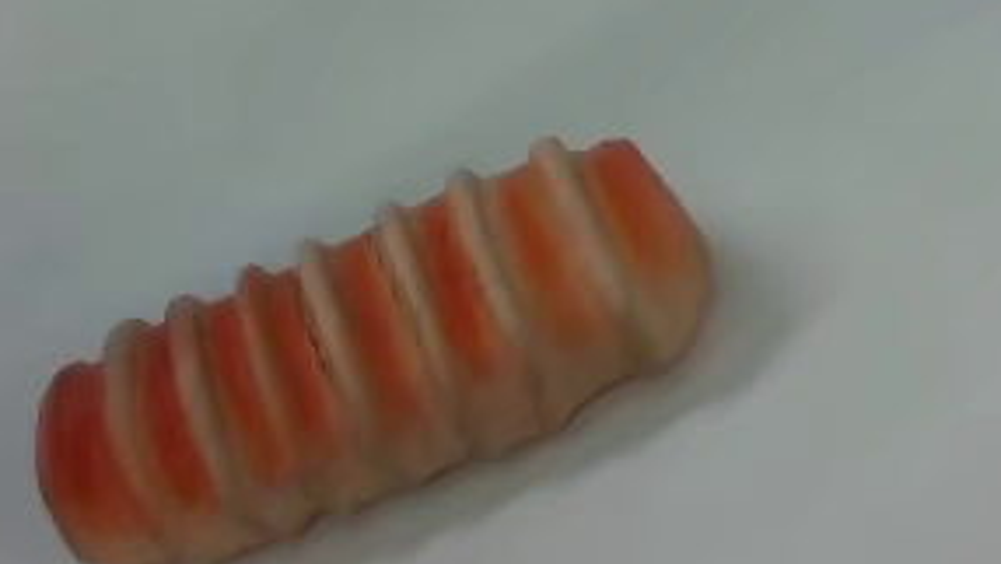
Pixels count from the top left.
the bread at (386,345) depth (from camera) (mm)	421
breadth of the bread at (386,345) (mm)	55
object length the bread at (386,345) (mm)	141
